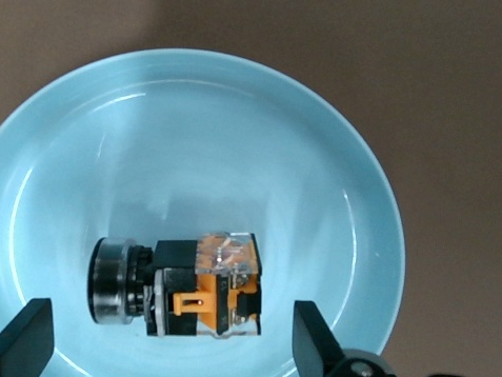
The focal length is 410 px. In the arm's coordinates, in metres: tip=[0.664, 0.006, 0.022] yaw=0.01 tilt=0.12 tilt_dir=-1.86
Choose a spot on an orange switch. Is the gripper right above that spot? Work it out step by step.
Orange switch: at (174, 284)
Spot straight below the gripper: (172, 323)
Offset right in the picture ~ 0.002 m
Offset up in the picture ~ 0.021 m
Picture right, in the arm's axes = (cos(yaw), sin(yaw)) = (cos(0.01), sin(0.01)) = (1.000, 0.010)
Picture up, in the arm's axes = (-sin(yaw), cos(yaw)) = (-0.010, 1.000)
Move = offset right * picture right + offset up * picture up = 0.002 * (1.000, 0.010) + 0.021 * (-0.010, 1.000) = (0.002, 0.021) m
Goal = tip + move = (0.664, 0.006) + (0.002, 0.021) = (0.666, 0.027) m
Length of the move = sqrt(0.002**2 + 0.021**2) = 0.021 m
Lined up (within 0.02 m)? 0.021 >= 0.02, so no
